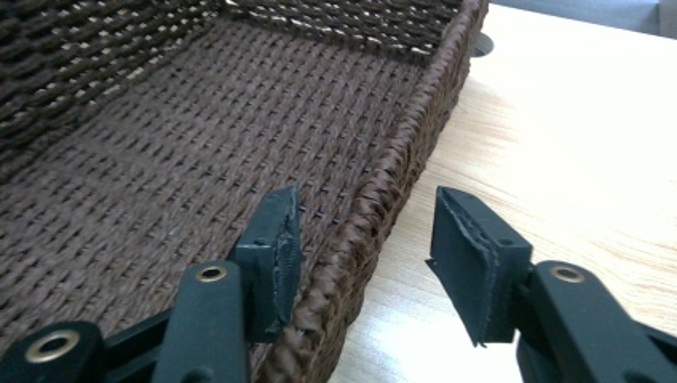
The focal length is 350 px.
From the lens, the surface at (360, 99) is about 273 mm away.
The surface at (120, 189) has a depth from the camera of 231 mm.
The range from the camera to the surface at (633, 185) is 236 mm.
